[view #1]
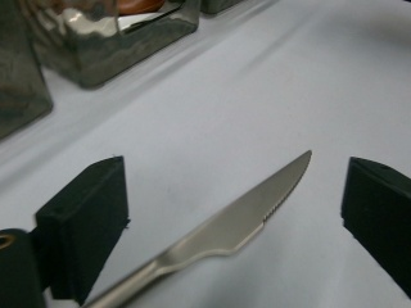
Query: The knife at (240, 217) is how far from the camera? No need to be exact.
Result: ~6 inches
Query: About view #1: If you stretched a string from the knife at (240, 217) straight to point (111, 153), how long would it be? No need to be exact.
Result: ~3 inches
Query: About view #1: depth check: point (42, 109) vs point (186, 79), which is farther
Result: point (186, 79)
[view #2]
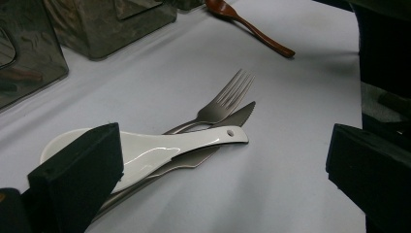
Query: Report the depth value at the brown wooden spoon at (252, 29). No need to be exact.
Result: ~12 inches
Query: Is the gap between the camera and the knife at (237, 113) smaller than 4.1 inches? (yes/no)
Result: no
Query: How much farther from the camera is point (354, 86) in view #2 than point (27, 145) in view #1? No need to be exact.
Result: 3 inches
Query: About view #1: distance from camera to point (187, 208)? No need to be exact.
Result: ~6 inches
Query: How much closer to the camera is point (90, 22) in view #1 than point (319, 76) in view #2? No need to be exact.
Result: 3 inches
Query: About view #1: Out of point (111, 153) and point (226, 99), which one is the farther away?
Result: point (226, 99)
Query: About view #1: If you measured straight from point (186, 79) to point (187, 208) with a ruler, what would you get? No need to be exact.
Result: ~5 inches
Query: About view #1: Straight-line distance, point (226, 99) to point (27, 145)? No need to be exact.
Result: ~6 inches
